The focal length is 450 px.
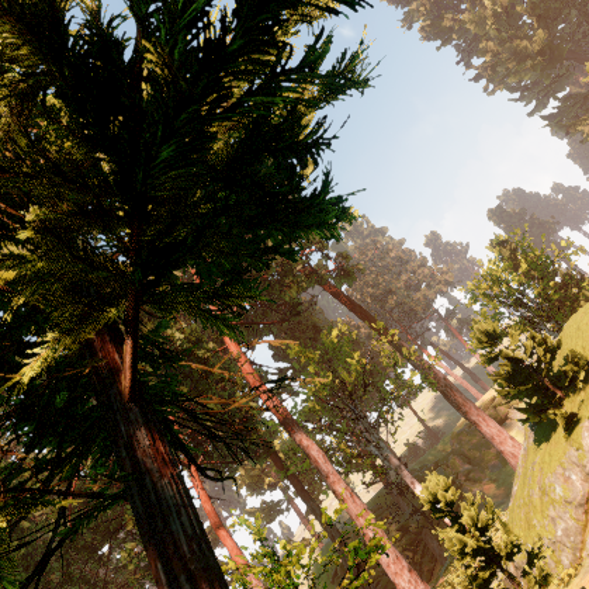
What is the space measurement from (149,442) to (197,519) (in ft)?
1.88

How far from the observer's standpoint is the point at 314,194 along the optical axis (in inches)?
105

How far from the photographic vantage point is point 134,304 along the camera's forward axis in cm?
293

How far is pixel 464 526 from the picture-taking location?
407 inches

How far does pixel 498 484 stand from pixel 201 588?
154 feet

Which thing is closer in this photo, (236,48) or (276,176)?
(236,48)

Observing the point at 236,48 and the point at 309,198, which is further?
the point at 309,198

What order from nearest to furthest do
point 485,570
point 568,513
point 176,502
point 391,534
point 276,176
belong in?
1. point 176,502
2. point 276,176
3. point 485,570
4. point 568,513
5. point 391,534

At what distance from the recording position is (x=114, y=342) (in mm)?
3562

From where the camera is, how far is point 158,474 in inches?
115

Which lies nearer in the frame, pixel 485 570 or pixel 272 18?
pixel 272 18

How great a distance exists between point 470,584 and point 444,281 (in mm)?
68545

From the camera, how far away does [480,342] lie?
15.7 metres

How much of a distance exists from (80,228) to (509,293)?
1029 inches

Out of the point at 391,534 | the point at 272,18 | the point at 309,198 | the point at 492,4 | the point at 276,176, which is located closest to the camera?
the point at 272,18

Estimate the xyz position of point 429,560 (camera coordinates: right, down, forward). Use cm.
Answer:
(1137, 2198, 3879)

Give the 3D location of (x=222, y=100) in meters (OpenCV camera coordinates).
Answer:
(-0.34, -0.93, 2.09)

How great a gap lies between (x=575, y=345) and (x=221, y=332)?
15.8 metres

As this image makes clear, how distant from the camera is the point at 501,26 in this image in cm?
6237

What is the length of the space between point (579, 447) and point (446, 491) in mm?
5088

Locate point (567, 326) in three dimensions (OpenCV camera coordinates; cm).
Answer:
(1096, 123, 1766)

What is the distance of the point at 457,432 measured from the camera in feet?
160

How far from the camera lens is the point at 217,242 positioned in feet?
9.49
